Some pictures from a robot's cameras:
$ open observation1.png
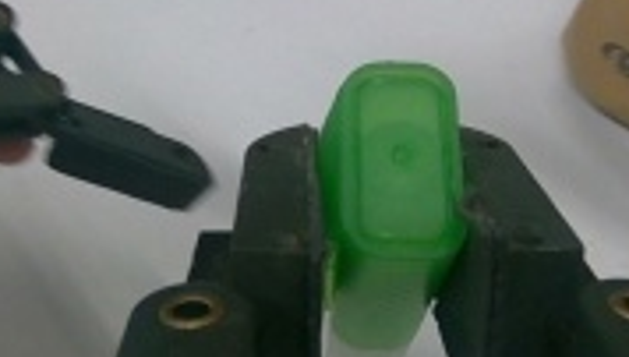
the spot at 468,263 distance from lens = 84 mm.
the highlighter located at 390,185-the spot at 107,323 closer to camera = The highlighter located at 390,185.
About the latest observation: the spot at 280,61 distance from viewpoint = 298 mm.
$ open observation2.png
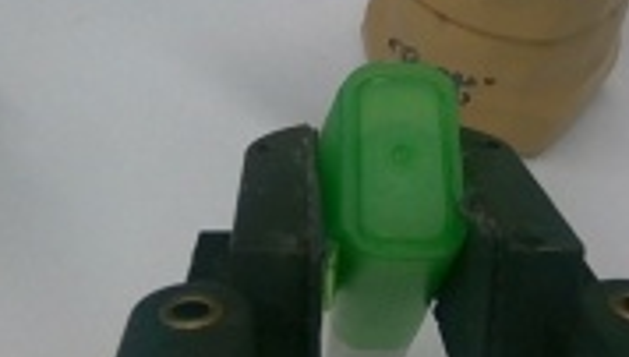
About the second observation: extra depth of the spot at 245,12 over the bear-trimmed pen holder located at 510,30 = 105 mm.
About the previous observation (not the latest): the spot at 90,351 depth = 238 mm.
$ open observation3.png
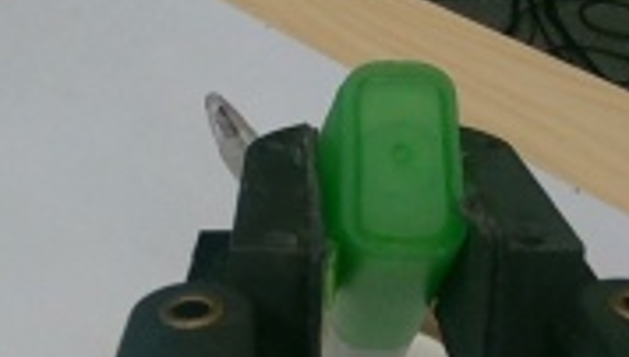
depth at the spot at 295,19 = 491 mm.
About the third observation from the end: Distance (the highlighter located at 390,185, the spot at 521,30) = 212 mm.
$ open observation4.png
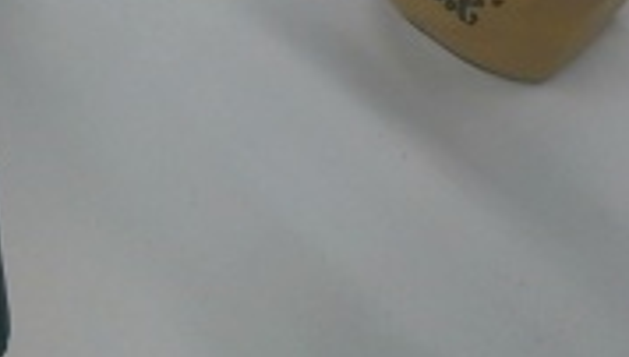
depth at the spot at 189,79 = 271 mm.
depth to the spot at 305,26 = 278 mm.
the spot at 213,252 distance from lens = 236 mm.
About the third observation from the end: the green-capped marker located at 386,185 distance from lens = 88 mm.
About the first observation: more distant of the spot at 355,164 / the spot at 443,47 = The spot at 443,47.
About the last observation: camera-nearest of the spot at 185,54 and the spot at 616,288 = The spot at 616,288.
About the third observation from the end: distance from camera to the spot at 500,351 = 78 mm.
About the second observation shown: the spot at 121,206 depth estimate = 263 mm.
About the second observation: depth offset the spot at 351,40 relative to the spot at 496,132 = 52 mm.
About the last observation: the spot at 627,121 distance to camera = 245 mm.
